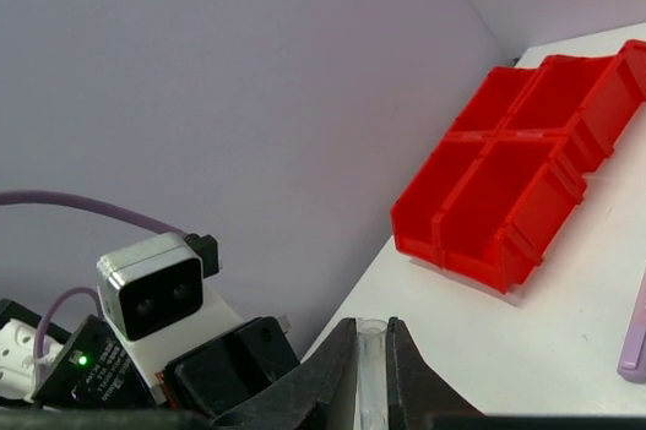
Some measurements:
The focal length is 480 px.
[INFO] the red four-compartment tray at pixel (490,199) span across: 33 cm
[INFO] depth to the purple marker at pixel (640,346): 40 cm
